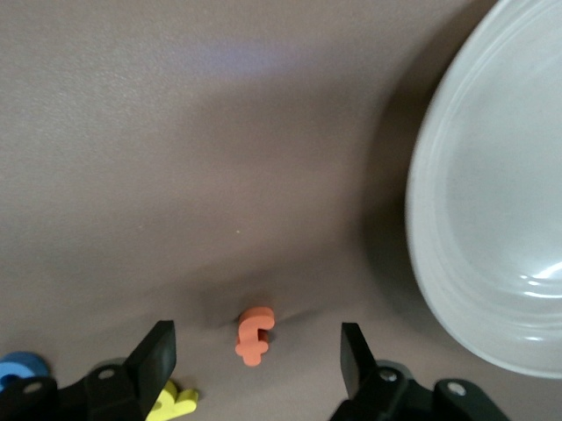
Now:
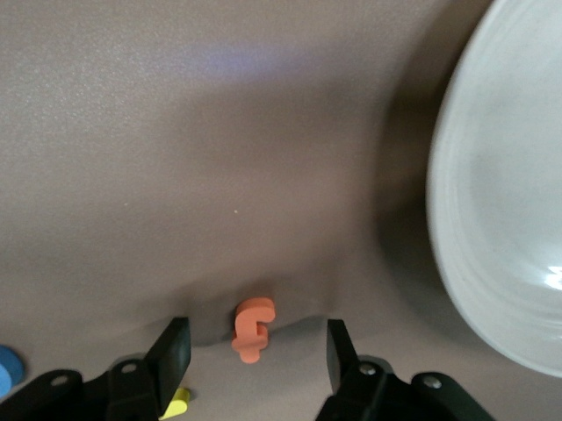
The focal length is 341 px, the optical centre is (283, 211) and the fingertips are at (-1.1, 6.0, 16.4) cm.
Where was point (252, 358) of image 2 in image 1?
[254, 361]
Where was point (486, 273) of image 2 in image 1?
[462, 281]
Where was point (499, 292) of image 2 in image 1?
[475, 298]
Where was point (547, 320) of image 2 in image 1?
[520, 323]
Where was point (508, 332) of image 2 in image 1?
[482, 335]
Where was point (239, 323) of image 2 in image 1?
[242, 330]
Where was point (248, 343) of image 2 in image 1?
[251, 348]
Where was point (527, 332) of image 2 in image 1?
[500, 335]
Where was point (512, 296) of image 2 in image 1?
[488, 302]
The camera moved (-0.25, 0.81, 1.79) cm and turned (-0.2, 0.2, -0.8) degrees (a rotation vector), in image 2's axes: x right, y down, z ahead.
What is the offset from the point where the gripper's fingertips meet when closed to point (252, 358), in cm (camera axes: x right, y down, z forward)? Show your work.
In image 1: (254, 361)
Lens distortion: small
With the camera's turn undone = (254, 361) rotated by (0.2, -0.2, 0.8) degrees = (251, 359)
Disparity in x = 251 - 252 = -1 px, too small to triangulate
Estimated depth ≈ 15.5 cm
Right of the camera = (x - centre x) * depth / focal length = (252 - 283) * 15.5 / 341 = -1.4 cm
Down from the camera = (y - centre y) * depth / focal length = (358 - 211) * 15.5 / 341 = 6.7 cm
Offset = (right, down, depth) - fingertips = (-1.4, 6.7, 15.5) - (-1.1, 6.0, 16.4) = (-0.3, 0.7, -0.9) cm
Would closing now pinch that exact spot? yes
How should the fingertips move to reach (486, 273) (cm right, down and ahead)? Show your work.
In image 1: (462, 281)
Lens distortion: small
With the camera's turn undone = (462, 281) rotated by (0.2, -0.2, 0.8) degrees = (459, 282)
Disparity in x = 459 - 486 = -27 px
Pixels from centre = 459 - 283 = 176 px
Depth = (focal length * move right - pixels from centre * move ahead) / disparity = (341 * (-0.25) - 176 * 1.79) / (-27) = (-85.25 - 315.04) / (-27) = -400.29 / (-27) = 14.8 cm
Right of the camera = (x - centre x) * depth / focal length = (486 - 283) * 14.8 / 341 = 8.8 cm
Down from the camera = (y - centre y) * depth / focal length = (273 - 211) * 14.8 / 341 = 2.7 cm
Offset = (right, down, depth) - fingertips = (8.8, 2.7, 14.8) - (-1.1, 6.0, 16.4) = (9.9, -3.3, -1.6) cm
Would closing now pinch that exact spot? no
